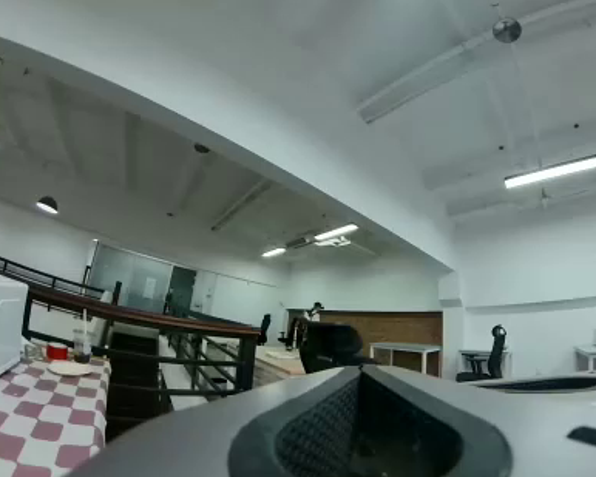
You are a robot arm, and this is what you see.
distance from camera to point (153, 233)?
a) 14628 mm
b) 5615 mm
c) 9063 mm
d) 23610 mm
b) 5615 mm
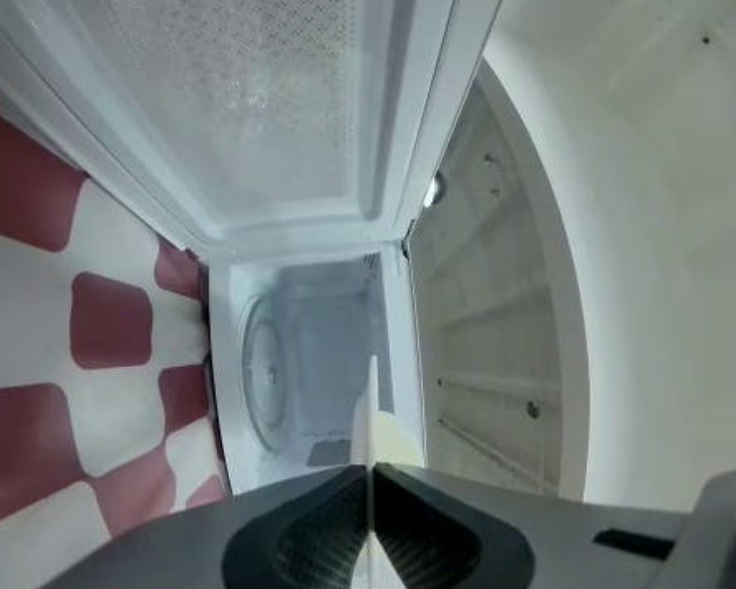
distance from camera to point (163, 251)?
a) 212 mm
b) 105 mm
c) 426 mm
a) 212 mm
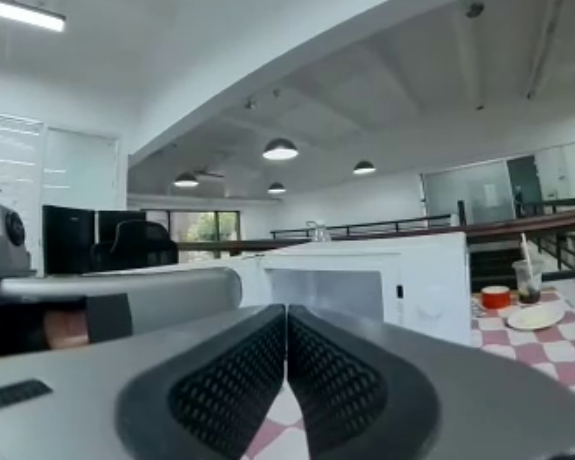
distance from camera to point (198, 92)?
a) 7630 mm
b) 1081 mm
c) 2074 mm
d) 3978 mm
c) 2074 mm
